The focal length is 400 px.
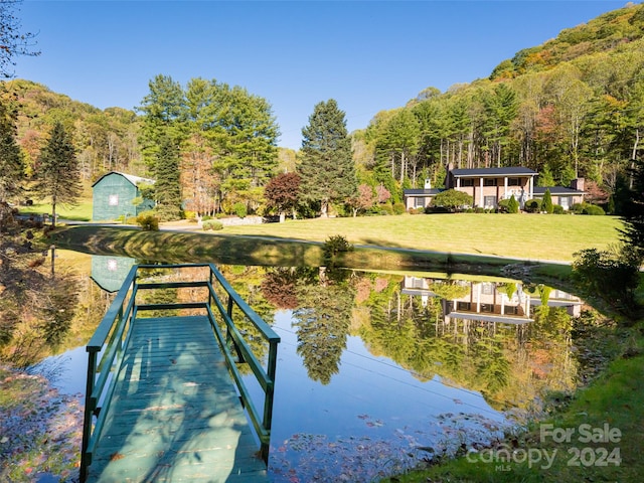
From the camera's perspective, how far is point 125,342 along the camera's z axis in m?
6.23

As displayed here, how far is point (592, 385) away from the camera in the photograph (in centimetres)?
640

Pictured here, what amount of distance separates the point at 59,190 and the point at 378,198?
34.2 metres

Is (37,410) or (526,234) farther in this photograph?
(526,234)

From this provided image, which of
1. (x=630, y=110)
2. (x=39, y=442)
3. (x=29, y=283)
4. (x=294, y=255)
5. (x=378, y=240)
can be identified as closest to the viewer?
(x=39, y=442)

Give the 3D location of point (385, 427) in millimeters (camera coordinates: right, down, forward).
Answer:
(890, 2586, 5559)

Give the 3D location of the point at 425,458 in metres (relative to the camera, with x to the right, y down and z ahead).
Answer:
(1.19, 2.51, 4.62)

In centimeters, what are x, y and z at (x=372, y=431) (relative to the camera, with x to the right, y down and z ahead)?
(69, 258, 543)

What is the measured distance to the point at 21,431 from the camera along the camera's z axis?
194 inches

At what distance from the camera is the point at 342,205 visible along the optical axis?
157 ft

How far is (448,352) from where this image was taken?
8.84m

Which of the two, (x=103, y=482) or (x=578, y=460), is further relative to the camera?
(x=578, y=460)

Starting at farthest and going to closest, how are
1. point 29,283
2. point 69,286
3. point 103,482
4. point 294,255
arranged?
1. point 294,255
2. point 69,286
3. point 29,283
4. point 103,482

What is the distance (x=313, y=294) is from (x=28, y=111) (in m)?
10.2

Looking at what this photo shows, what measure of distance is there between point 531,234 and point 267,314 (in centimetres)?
2573

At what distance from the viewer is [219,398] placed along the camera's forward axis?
15.4ft

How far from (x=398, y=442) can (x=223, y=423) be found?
7.59ft

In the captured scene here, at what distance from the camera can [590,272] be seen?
11812 mm

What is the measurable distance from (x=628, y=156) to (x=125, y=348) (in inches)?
2357

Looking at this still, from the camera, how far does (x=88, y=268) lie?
19.8 m

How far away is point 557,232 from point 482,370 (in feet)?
90.8

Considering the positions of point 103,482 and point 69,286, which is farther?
point 69,286

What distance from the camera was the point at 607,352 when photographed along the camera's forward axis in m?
8.40
